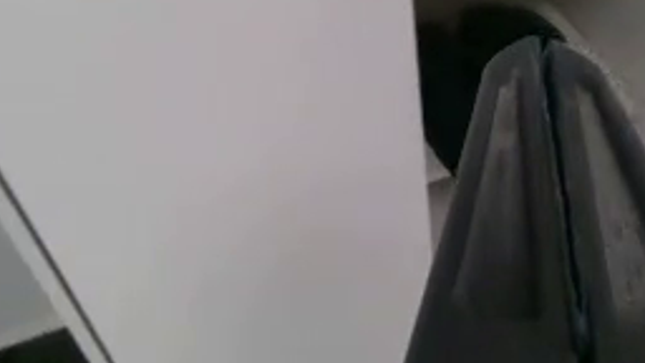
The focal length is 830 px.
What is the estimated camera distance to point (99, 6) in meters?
0.463

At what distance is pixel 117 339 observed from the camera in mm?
658

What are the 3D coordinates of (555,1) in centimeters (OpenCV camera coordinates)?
(24.1, -18.7, 82.9)

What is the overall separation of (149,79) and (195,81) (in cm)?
2.6

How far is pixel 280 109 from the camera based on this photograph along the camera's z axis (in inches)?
21.52

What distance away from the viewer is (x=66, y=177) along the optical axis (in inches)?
21.18

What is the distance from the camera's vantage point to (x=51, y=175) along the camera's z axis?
53.3 cm

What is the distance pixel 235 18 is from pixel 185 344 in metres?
0.298

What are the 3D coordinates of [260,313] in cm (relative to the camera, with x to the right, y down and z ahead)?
(-4.5, 10.2, 68.4)

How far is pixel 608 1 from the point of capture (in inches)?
28.63

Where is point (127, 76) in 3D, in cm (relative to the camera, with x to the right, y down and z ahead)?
(-10.9, -6.1, 49.8)

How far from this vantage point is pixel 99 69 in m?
0.490

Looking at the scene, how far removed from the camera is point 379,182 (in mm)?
618

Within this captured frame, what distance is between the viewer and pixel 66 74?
1.600 ft

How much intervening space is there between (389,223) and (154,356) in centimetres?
20.6
